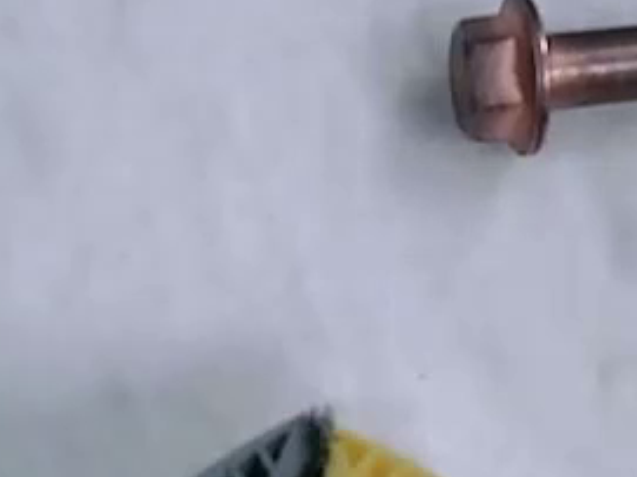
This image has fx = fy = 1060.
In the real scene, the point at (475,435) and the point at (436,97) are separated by 1.8 in, point to point.
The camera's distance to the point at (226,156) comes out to 5.7 in.
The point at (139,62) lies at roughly 5.8 in from the camera.
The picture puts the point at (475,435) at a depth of 5.4 in.
